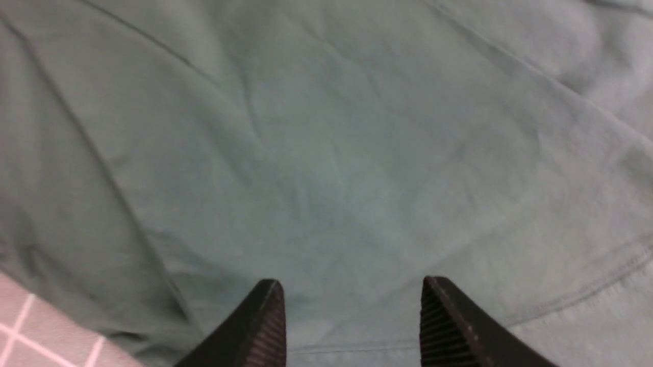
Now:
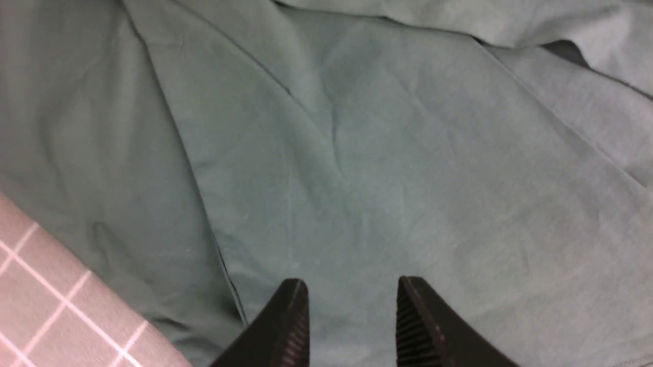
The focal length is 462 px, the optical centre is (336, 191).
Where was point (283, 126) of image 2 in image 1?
[192, 104]
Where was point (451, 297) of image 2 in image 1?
[402, 251]
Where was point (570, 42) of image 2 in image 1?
out of view
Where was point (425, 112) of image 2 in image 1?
[340, 58]
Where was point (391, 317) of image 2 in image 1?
[345, 283]
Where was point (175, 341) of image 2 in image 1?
[135, 353]
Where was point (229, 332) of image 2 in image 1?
[184, 334]
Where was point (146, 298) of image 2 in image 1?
[94, 313]
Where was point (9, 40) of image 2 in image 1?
out of view
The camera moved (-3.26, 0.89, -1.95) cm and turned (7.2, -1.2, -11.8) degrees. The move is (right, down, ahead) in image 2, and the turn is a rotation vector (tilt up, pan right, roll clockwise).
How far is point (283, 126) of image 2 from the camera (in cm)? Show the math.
Same point in image 1: (192, 104)
Lens distortion: small
Corrected for the turn = (192, 104) rotated by (-7.2, 1.2, 11.8) degrees = (220, 137)
Parallax in x = 220 - 283 = -63 px
Pixels from centre = 220 - 336 = -116 px
Depth = (focal length × move right - pixels from centre × move ahead) / parallax = (462 × (-3.26) - (-116) × (-1.95)) / (-63) = (-1506.12 - 226.2) / (-63) = -1732.32 / (-63) = 27.5 cm
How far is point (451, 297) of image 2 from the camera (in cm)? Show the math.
Same point in image 1: (402, 251)
Lens distortion: small
Corrected for the turn = (402, 251) rotated by (-7.2, 1.2, 11.8) degrees = (394, 325)
Parallax in x = 394 - 451 = -57 px
Pixels from centre = 394 - 336 = 58 px
Depth = (focal length × move right - pixels from centre × move ahead) / parallax = (462 × (-3.26) - 58 × (-1.95)) / (-57) = (-1506.12 - (-113.1)) / (-57) = -1393.02 / (-57) = 24.4 cm
